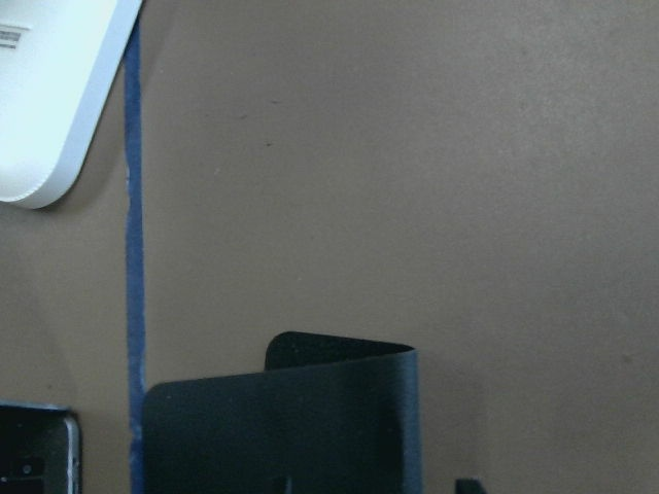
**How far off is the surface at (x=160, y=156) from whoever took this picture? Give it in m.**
Close to 0.240 m.

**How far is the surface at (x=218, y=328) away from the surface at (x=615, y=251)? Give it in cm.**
Best guess: 16.5 cm.

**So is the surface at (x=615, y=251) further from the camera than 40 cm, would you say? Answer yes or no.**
No

